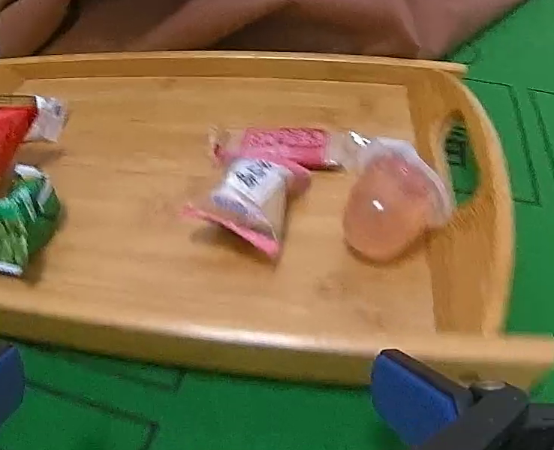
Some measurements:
Could you check which is nearer to the camera, the point at <302, 209> or the point at <534, 98>?

the point at <302, 209>

How far into the scene is the point at <179, 294>, counting from the camera?

23.2 centimeters

Quick check: how far is the point at <356, 334> from the point at <39, 354>?

12.9 centimeters

